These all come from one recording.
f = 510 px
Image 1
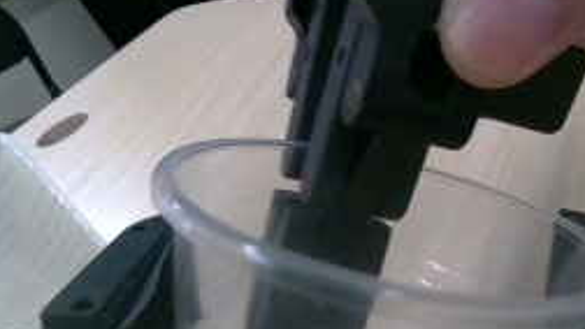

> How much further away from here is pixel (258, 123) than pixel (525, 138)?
It's 0.105 m farther away.
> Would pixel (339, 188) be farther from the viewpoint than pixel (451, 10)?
yep
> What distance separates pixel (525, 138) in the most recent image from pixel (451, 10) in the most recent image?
Around 0.175 m, point to point.
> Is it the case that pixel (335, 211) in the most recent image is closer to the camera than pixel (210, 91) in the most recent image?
yep
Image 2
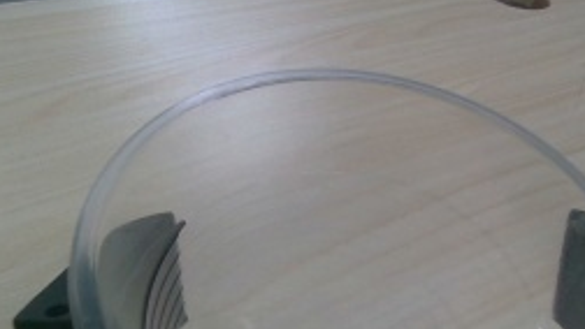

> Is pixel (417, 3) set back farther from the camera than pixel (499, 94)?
yep
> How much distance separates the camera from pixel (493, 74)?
Roughly 0.280 m from the viewpoint.
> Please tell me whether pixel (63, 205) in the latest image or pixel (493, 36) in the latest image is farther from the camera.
Pixel (493, 36) in the latest image lies farther out.
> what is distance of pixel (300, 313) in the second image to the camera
The depth is 0.155 m.
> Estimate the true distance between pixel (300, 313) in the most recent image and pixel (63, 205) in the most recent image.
It comes to 0.096 m.
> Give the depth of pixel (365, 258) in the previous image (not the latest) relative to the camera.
0.104 m or so.
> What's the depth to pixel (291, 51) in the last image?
Looks like 0.282 m.
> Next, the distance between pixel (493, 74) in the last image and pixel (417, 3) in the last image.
Roughly 0.090 m in a straight line.
